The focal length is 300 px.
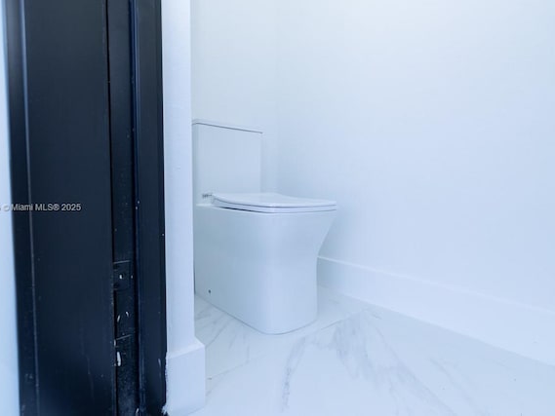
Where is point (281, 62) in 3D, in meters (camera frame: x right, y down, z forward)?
(0.02, -0.87, 1.78)

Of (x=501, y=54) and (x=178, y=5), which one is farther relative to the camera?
(x=501, y=54)

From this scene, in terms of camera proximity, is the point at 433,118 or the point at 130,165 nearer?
the point at 130,165

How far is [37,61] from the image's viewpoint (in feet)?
1.39

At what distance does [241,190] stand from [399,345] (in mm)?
925

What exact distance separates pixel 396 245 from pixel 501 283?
37cm

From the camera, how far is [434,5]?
3.73 ft

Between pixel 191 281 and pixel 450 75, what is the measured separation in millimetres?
1137

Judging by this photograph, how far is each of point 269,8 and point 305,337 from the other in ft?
5.86

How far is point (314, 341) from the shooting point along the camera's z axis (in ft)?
3.31

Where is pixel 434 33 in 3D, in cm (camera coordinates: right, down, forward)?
(59, -65, 114)

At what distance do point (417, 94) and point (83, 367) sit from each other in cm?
133

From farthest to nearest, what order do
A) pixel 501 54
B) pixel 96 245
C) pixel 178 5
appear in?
pixel 501 54 → pixel 178 5 → pixel 96 245

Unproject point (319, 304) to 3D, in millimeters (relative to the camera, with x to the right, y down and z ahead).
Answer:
(184, 428, 1325)

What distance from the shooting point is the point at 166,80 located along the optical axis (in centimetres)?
60

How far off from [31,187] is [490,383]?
44.4 inches

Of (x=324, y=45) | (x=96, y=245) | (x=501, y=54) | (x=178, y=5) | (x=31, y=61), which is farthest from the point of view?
(x=324, y=45)

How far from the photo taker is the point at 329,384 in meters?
0.79

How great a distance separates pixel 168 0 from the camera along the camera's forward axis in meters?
0.59

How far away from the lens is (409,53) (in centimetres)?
121

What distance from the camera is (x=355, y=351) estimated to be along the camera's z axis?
0.96 metres

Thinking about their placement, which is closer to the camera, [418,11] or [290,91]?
[418,11]

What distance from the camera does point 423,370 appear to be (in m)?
0.86
